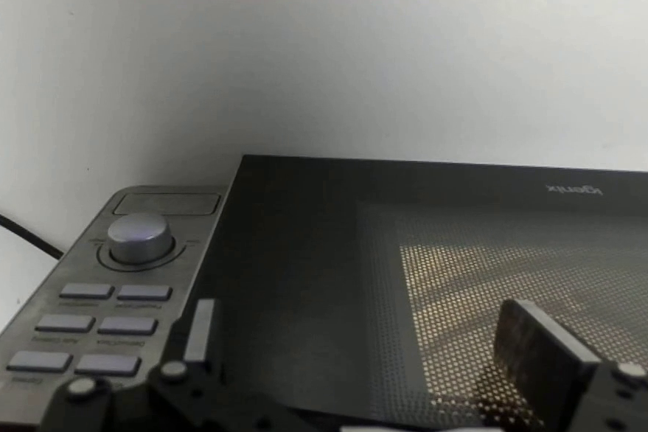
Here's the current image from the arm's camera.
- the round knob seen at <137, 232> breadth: 2.9cm
